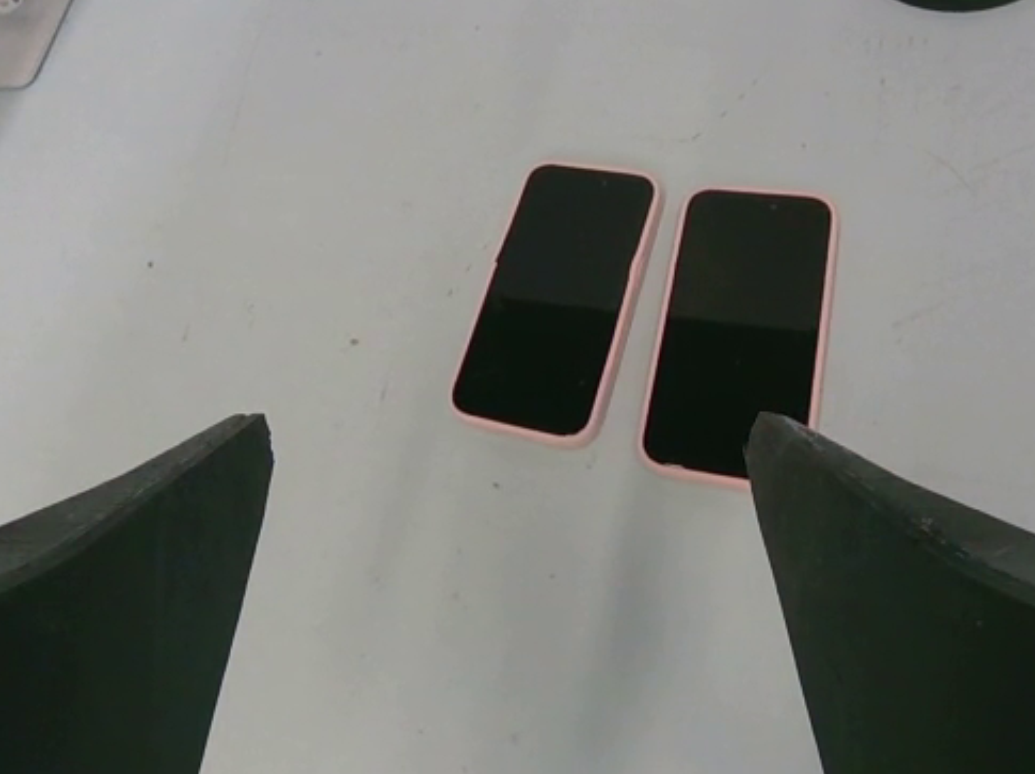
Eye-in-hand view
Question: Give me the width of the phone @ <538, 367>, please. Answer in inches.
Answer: 2.9 in

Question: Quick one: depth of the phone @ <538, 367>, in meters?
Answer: 0.404 m

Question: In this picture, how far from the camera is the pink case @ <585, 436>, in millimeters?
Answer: 385 mm

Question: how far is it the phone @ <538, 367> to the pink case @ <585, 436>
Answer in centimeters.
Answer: 4.2 cm

